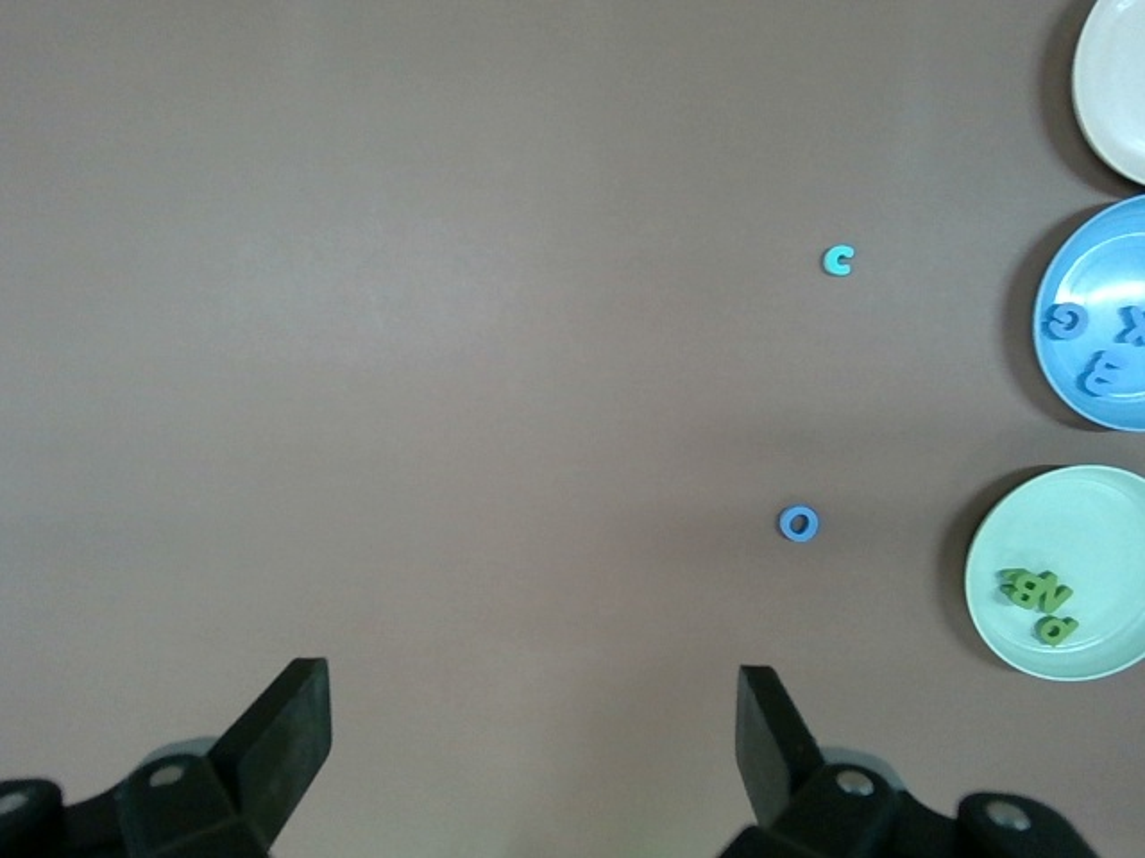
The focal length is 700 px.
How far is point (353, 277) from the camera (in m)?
0.613
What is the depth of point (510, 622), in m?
0.653
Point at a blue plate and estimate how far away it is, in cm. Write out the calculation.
Position in the image: (1090, 267)
Edge pixels: (1088, 220), (1088, 419)
Apparent span = 419 − 220 = 199 px
Real span ≈ 16.7 cm
Distance = focal length × real span / apparent span = 700 × 16.7 / 199 = 58.7 cm
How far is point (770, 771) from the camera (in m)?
0.123
